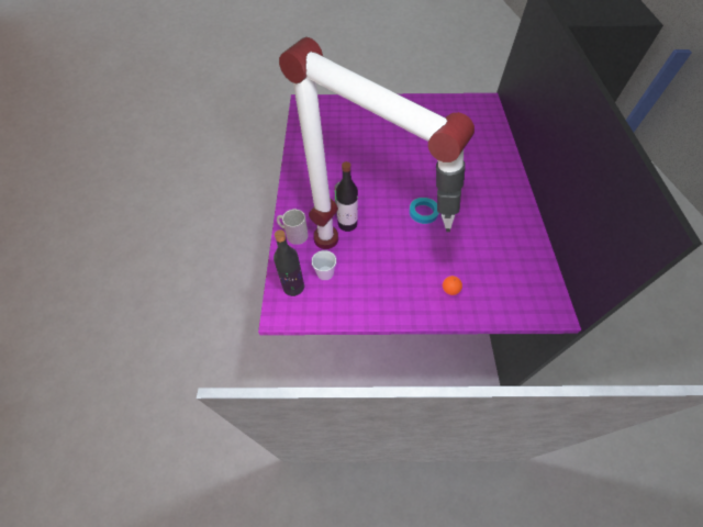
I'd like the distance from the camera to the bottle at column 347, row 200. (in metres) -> 1.33 m.
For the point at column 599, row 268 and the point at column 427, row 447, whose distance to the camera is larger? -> The point at column 427, row 447.
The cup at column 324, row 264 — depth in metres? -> 1.37 m.
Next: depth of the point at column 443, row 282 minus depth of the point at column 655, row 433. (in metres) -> -0.51 m.
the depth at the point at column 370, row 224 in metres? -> 1.49 m.
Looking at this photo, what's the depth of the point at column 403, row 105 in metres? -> 0.81 m.
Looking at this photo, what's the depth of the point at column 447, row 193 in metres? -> 0.89 m.
